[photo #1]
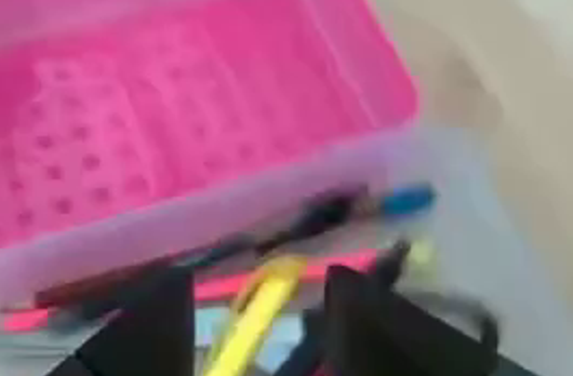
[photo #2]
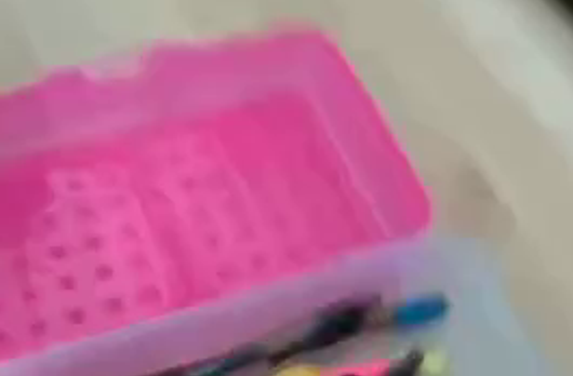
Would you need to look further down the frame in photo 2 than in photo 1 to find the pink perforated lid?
Yes.
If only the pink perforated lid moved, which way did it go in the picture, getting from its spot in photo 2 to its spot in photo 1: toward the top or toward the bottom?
Toward the top.
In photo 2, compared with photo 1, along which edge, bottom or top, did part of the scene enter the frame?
Top.
